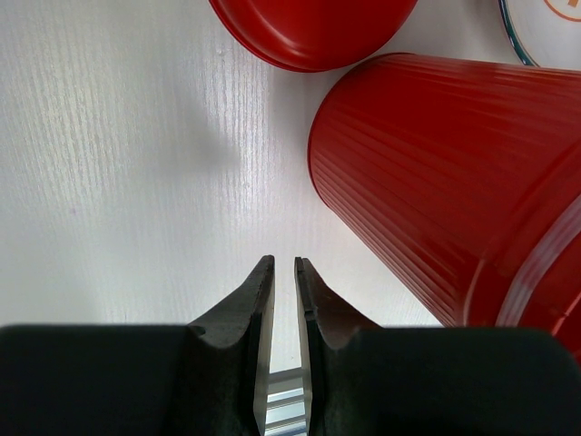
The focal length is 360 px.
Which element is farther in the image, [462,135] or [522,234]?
[462,135]

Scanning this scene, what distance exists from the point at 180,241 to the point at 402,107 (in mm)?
140

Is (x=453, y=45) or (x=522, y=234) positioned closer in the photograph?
(x=522, y=234)

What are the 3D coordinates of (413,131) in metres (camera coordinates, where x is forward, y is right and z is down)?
(0.127, 0.044, -0.032)

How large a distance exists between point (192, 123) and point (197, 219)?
0.054 metres

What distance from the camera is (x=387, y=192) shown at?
0.131m

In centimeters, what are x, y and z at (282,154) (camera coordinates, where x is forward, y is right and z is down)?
(20.2, -0.5, -3.8)

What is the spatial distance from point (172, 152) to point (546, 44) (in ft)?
0.747

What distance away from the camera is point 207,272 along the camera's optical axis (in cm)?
22.2

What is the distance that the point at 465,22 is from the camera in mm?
199

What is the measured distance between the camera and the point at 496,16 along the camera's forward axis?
20.4 cm

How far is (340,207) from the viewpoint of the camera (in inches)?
6.96

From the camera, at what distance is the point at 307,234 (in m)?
0.232

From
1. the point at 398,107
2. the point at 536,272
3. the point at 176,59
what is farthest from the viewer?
the point at 176,59

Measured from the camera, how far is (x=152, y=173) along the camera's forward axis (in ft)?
0.603

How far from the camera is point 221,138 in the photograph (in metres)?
0.187

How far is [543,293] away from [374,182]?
7.3 centimetres
